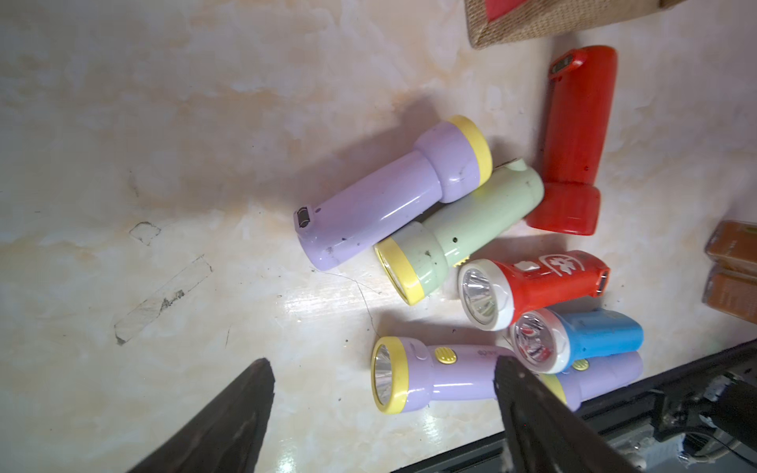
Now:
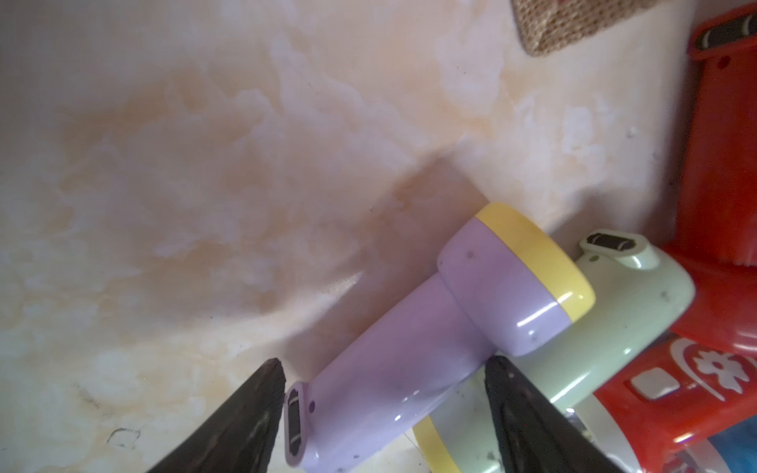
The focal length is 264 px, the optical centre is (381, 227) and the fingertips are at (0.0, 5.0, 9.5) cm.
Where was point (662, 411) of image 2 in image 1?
[528, 277]
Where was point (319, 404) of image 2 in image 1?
[323, 209]
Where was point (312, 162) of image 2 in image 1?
[348, 63]
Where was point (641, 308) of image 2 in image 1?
[515, 187]
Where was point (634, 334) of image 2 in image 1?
[511, 204]
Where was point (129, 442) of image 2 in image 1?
[148, 237]
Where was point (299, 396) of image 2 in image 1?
[307, 208]
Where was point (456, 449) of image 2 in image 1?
[406, 248]
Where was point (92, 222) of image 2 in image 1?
[199, 50]
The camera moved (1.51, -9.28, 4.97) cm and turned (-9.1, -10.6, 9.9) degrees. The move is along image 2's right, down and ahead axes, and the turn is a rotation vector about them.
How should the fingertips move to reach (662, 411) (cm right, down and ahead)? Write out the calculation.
In image 1: (528, 277)
Lens distortion: small
Corrected for the turn = (528, 277) rotated by (9.1, 10.6, -9.9) degrees = (602, 205)
Disparity in y = 205 - 411 = -206 px
Pixels from centre = 205 - 227 = -22 px
Depth = (focal length * move down - pixels from centre * move ahead) / disparity = (264 * (-9.28) - (-22) * 4.97) / (-206) = (-2449.92 - (-109.34)) / (-206) = -2340.58 / (-206) = 11.4 cm
Right of the camera ≈ 12.2 cm
Down from the camera ≈ 7.5 cm
Offset = (right, down, depth) - fingertips = (12.2, 7.5, 11.4) - (0.0, 5.0, 9.5) = (12.2, 2.5, 1.9) cm
Between the fingers? no
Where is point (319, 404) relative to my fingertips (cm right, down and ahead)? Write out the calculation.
In image 1: (323, 209)
Lens distortion: small
Corrected for the turn = (323, 209) rotated by (9.1, 10.6, -9.9) degrees = (366, 173)
Disparity in y = 173 - 404 = -231 px
Pixels from centre = 173 - 227 = -54 px
Depth = (focal length * move down - pixels from centre * move ahead) / disparity = (264 * (-9.28) - (-54) * 4.97) / (-231) = (-2449.92 - (-268.38)) / (-231) = -2181.54 / (-231) = 9.4 cm
Right of the camera ≈ -2.2 cm
Down from the camera ≈ 5.9 cm
Offset = (right, down, depth) - fingertips = (-2.2, 5.9, 9.4) - (0.0, 5.0, 9.5) = (-2.2, 0.9, -0.1) cm
Between the fingers? maybe
